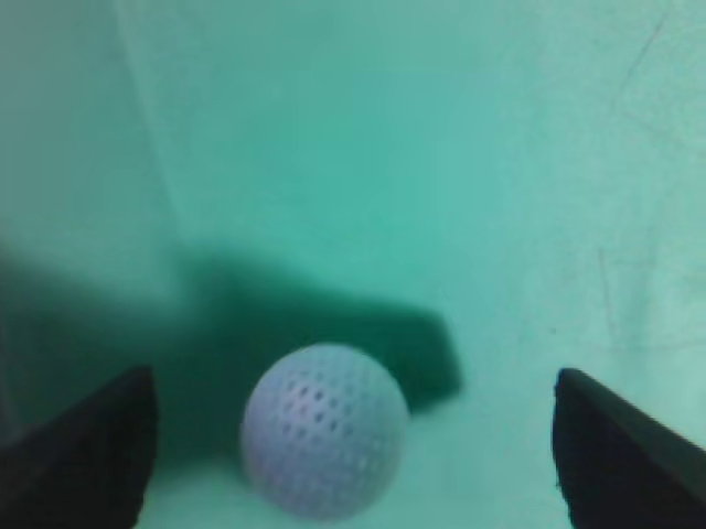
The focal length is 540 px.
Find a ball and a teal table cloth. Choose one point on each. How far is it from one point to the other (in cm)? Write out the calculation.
Ball: pixel (325, 431), depth ≈ 11.6 cm
Teal table cloth: pixel (441, 165), depth ≈ 15.4 cm
Gap in the image plane ≈ 7.0 cm
Depth gap = 15.4 - 11.6 = 3.8 cm
Total distance = sqrt(gap in the image plane^2 + depth gap^2) = sqrt(7.0^2 + 3.8^2) = 8.0 cm
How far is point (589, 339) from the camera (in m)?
0.15
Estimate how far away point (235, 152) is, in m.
0.16
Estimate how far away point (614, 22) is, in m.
0.15
